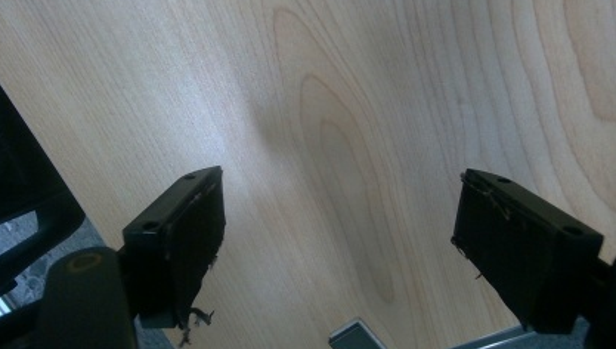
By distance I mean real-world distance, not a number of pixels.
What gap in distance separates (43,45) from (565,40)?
224mm

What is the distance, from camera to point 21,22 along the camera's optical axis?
13.3 cm

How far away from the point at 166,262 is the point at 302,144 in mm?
93

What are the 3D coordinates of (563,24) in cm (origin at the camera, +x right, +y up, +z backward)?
(10.9, 6.4, -13.6)

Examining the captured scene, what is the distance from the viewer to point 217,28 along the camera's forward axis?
0.443ft

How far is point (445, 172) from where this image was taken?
154mm

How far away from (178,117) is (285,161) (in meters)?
0.053

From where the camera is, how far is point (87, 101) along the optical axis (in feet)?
0.467

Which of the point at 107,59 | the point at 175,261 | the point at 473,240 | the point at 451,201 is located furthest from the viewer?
the point at 451,201

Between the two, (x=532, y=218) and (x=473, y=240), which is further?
(x=473, y=240)

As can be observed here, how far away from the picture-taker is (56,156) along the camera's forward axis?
0.149 meters

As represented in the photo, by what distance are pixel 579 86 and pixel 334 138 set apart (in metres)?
0.113

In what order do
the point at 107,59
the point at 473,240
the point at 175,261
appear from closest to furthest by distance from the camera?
the point at 175,261 < the point at 473,240 < the point at 107,59

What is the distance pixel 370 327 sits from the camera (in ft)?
0.583

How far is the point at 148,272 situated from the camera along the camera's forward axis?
0.219ft

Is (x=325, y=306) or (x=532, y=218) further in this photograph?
(x=325, y=306)

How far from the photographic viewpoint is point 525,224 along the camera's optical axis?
0.072m

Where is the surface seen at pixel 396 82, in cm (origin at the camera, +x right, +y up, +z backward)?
(3.9, 4.1, -14.2)

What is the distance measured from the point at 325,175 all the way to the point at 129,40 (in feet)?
0.341

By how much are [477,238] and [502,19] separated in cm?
10.1

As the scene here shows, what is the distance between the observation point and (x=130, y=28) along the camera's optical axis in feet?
0.441

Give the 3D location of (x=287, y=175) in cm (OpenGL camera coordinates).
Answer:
(-1.0, 0.0, -15.3)
